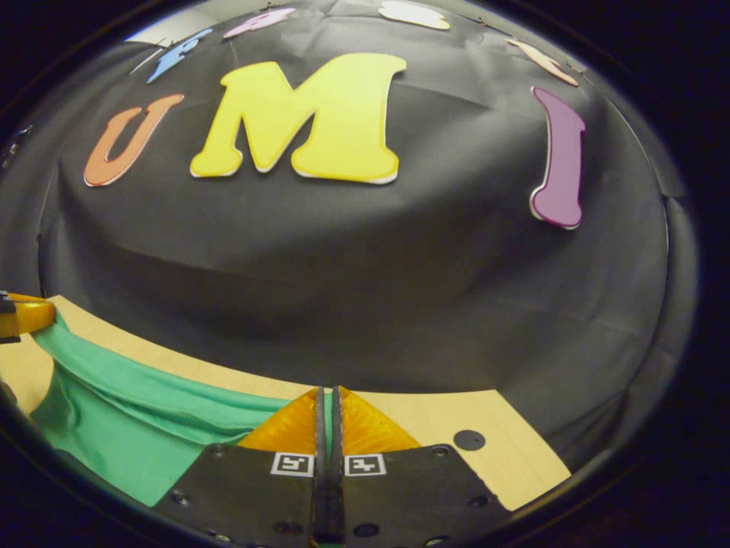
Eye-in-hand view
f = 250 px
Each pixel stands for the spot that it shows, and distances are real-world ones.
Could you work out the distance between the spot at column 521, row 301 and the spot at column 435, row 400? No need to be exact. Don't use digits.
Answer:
twenty-four centimetres
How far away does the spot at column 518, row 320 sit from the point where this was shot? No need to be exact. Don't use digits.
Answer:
thirty-four centimetres
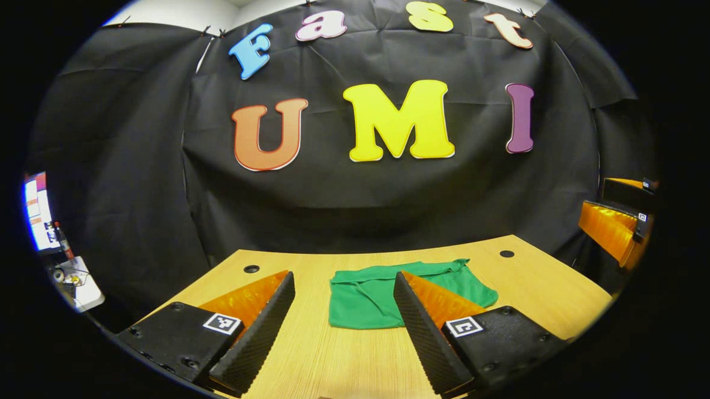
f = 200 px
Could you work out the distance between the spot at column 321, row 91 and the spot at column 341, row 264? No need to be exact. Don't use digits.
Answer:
sixty-four centimetres
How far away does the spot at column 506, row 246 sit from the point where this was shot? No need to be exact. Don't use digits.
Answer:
fifty-one centimetres
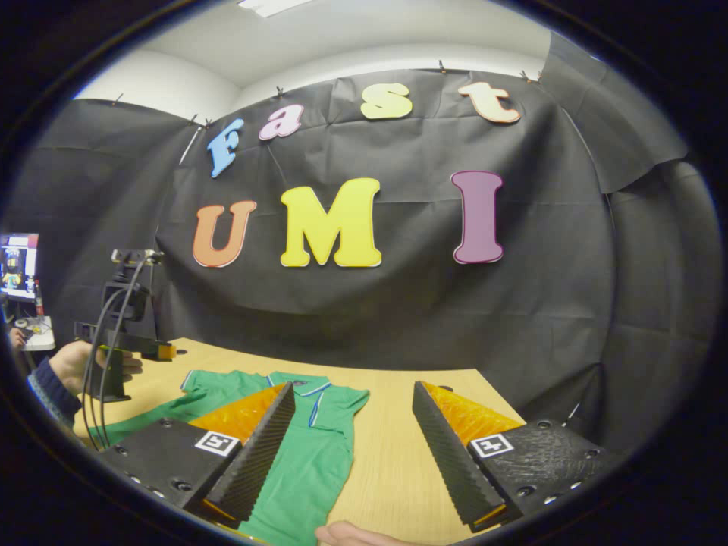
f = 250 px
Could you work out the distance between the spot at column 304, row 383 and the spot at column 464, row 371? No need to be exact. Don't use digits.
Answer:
forty-seven centimetres
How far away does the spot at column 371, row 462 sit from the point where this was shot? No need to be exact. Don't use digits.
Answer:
twenty-seven centimetres
